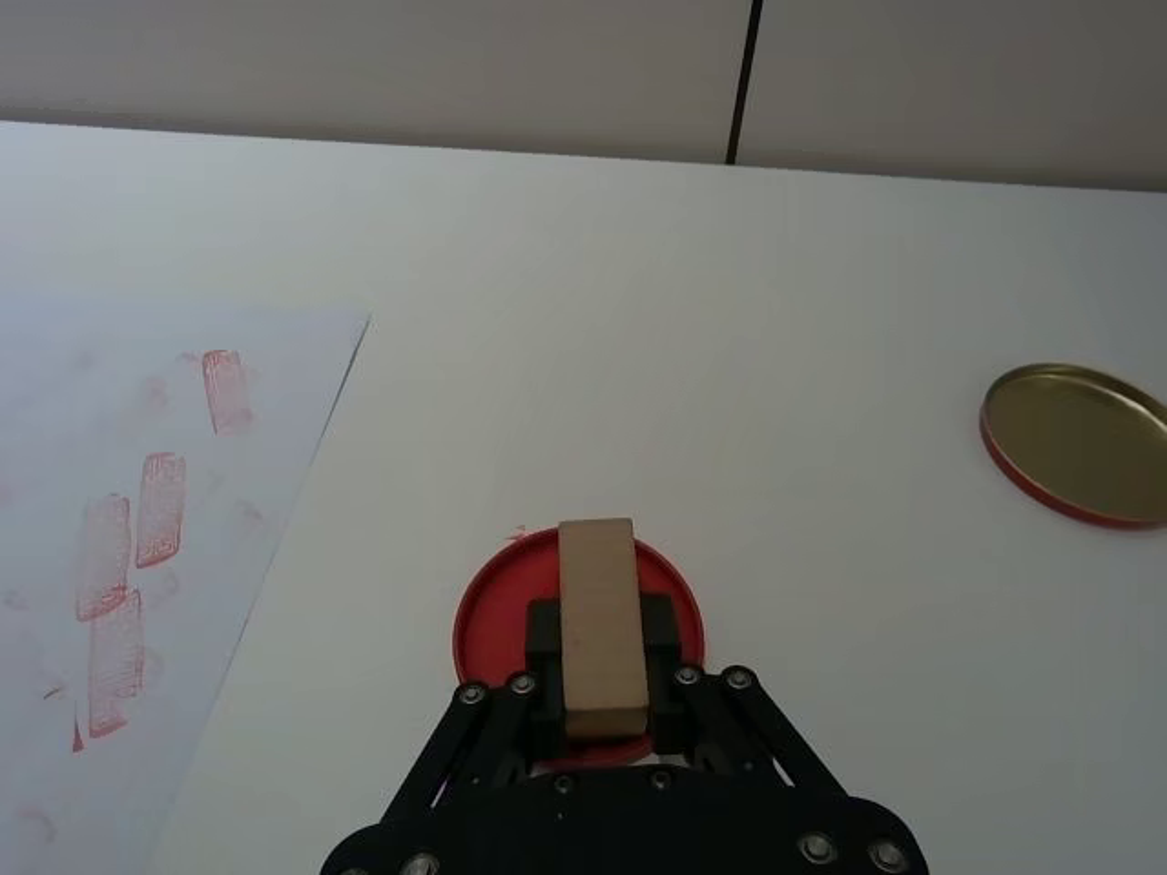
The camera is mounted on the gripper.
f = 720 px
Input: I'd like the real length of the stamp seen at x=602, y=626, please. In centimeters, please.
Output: Roughly 4.9 centimeters
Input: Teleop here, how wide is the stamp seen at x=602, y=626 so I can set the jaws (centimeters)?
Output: Roughly 1.8 centimeters
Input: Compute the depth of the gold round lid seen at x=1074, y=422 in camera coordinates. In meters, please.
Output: Roughly 0.232 meters
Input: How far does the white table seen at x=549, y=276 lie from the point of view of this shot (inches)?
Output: Roughly 11.0 inches
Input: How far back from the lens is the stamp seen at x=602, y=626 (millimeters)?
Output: Roughly 162 millimeters
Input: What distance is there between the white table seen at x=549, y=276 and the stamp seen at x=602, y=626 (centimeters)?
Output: Roughly 15.8 centimeters
